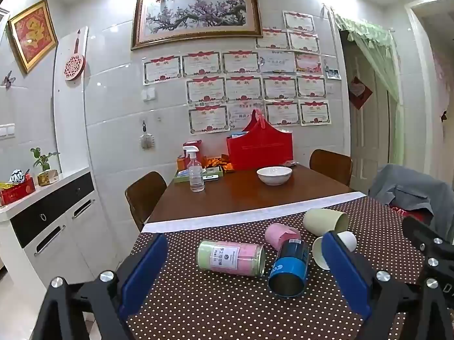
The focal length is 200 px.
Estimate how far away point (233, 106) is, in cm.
135.6
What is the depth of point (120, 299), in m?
0.061
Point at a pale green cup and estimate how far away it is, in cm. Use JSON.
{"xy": [326, 220], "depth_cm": 45.3}
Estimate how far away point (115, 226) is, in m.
1.398
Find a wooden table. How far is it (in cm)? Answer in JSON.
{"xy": [242, 195], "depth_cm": 83.6}
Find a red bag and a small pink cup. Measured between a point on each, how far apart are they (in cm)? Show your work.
Red bag: at (260, 148), depth ≈ 125.9 cm
Small pink cup: at (281, 235), depth ≈ 43.0 cm
Gap in the image plane ≈ 31.9 cm
Depth gap = 125.9 − 43.0 = 82.9 cm
Straight-line distance = √(gap in the image plane² + depth gap²) = √(31.9² + 82.9²) = 88.8 cm
